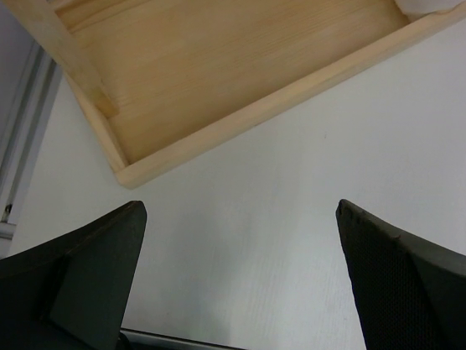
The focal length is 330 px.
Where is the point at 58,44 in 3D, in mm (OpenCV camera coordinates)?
(-132, -99, 243)

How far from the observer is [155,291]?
0.385m

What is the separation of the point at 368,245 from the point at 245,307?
0.308m

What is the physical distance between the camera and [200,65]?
1.395 ft

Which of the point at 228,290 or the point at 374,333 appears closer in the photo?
the point at 374,333

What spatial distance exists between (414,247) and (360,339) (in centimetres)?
36.4

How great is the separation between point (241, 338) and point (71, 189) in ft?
0.880

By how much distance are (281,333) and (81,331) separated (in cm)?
34.1

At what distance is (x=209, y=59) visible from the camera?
427 mm

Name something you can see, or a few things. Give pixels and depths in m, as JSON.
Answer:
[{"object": "wooden tray", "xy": [239, 58], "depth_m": 0.430}]

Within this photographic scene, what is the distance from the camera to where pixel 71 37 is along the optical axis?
287mm

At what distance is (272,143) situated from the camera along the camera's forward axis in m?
0.421

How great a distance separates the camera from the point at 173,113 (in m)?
0.413

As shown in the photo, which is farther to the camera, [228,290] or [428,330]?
[228,290]

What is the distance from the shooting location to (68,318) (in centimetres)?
8.7

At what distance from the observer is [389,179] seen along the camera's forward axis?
1.391 ft

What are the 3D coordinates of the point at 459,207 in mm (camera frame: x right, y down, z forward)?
(298, 43, 425)

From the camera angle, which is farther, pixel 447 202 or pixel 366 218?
pixel 447 202
